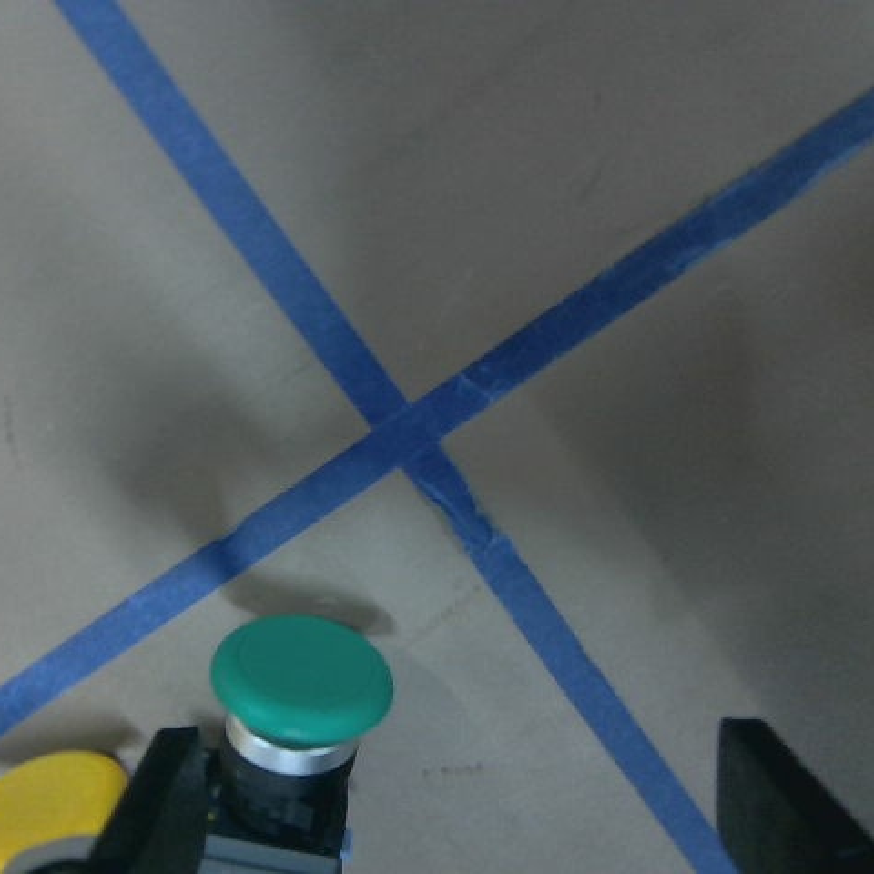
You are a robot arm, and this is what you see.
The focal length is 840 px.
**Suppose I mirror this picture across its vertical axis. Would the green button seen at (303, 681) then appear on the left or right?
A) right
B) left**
A

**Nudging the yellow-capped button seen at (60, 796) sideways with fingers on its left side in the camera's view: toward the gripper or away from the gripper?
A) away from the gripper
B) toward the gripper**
B

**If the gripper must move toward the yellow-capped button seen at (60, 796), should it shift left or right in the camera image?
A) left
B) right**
A

